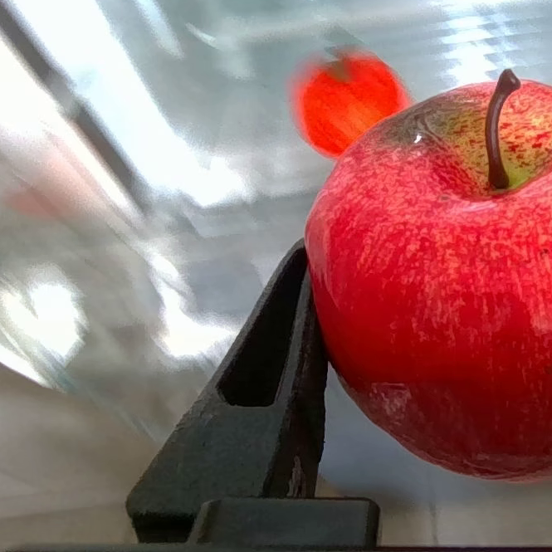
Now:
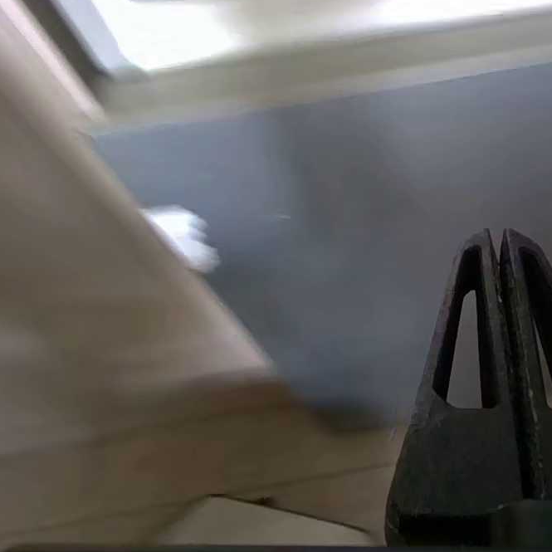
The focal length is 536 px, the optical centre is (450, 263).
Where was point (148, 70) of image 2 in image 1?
[198, 208]
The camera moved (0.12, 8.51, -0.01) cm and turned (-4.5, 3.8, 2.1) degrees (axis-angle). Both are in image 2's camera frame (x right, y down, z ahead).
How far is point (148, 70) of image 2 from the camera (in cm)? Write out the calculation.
Same point in image 1: (198, 208)
Lens distortion: small
Without the rotation = (198, 208) rotated by (4.5, -3.8, -2.1) degrees = (147, 173)
Disparity in y = 173 - 70 = 103 px
Pixels from centre = 173 - 263 = -90 px
Depth = (focal length * move down - pixels from centre * move ahead) / disparity = (536 * 8.51 - (-90) * (-0.01)) / 103 = (4561.36 - 0.9) / 103 = 4560.46 / 103 = 44.3 cm
